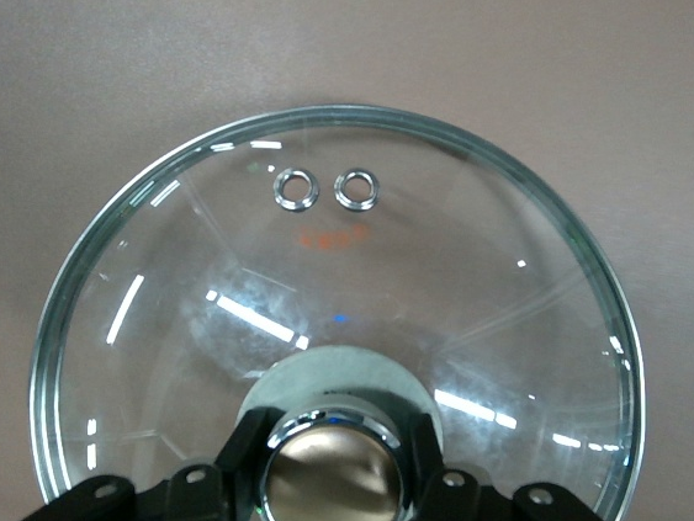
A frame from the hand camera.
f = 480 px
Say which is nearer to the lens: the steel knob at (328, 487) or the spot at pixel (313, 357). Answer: the steel knob at (328, 487)
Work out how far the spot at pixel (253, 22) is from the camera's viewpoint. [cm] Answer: 19.9 centimeters
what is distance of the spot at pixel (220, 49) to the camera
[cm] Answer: 20.1 centimeters
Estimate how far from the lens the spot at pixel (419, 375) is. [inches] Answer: 8.5 inches
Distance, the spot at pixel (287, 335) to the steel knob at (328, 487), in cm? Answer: 9.7 centimeters
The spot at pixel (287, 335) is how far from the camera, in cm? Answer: 22.0 centimeters
